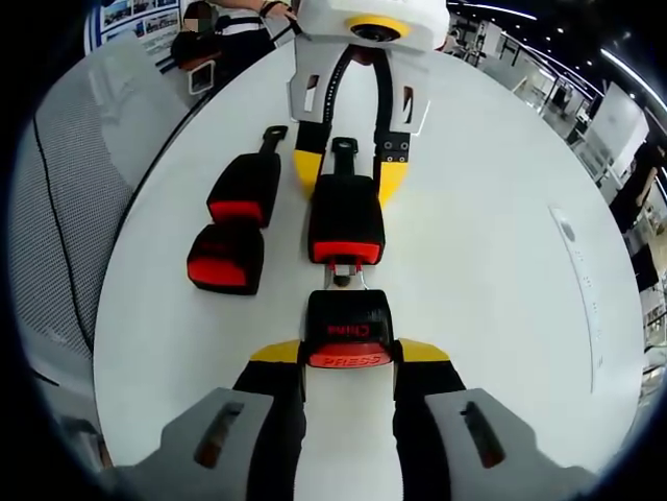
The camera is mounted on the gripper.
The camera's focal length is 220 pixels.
- How much is the distance from the point at 182,380 to the point at 461,127? Report lengths in centimeters. Roughly is fine. Format: JSON
- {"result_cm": 47}
- The point at 182,380 is how far from the camera? Report lengths in centimeters. Roughly is fine. Format: JSON
- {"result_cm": 11}
- I want to know how far the point at 461,261 is from the point at 269,290. Report lengths in centimeters. Roughly is fine. Format: JSON
- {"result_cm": 16}
- Hey, which is nearer the camera, the point at 173,295 or the point at 461,261? Format: JSON
- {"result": "point at 173,295"}
- Could you estimate how far the point at 186,332 is from the camera? Report lengths in centimeters. Roughly is fine. Format: JSON
- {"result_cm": 12}
- Is the point at 269,290 nearer to the point the photo was taken from than the point at 275,210? Format: JSON
- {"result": true}
